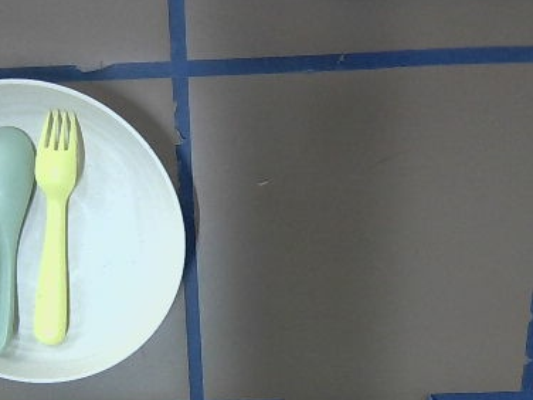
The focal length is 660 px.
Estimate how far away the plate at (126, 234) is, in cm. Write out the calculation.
Real span ≈ 20.0 cm
Opposite edges: (28, 80), (28, 380)
Span in the image = 380 − 80 = 300 px
Depth = focal length × real span / span in the image = 660 × 20.0 / 300 = 44.0 cm
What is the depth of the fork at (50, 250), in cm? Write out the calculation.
Real span ≈ 15.6 cm
Opposite edges: (45, 343), (60, 111)
Span in the image = √((60 − 45)² + (343 − 111)²) = 232 px
Depth = focal length × real span / span in the image = 660 × 15.6 / 232 = 44.4 cm
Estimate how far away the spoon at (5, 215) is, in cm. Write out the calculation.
Real span ≈ 14.8 cm
Opposite edges: (5, 126), (5, 348)
Span in the image = 348 − 126 = 222 px
Depth = focal length × real span / span in the image = 660 × 14.8 / 222 = 44.0 cm
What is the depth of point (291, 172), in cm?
43.0
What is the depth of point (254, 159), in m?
0.428
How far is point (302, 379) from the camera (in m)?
0.477
